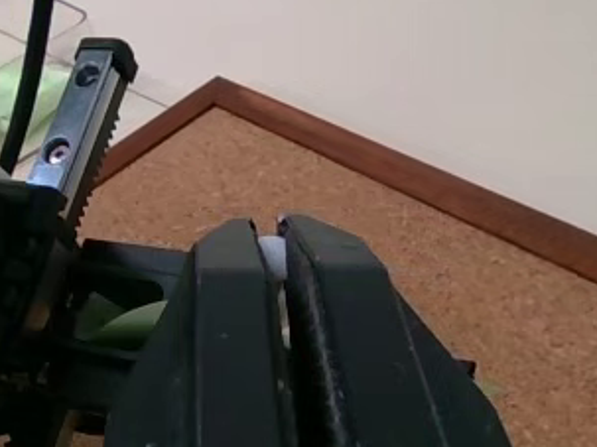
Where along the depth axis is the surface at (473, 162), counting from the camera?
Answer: The surface at (473, 162) sits about 333 mm away.
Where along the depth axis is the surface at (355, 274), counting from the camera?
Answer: The surface at (355, 274) sits about 81 mm away.
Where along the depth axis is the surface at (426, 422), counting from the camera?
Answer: The surface at (426, 422) sits about 66 mm away.
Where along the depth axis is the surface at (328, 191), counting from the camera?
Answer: The surface at (328, 191) sits about 325 mm away.
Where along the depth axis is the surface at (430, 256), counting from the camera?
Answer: The surface at (430, 256) sits about 287 mm away.
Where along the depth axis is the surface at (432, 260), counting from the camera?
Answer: The surface at (432, 260) sits about 285 mm away.
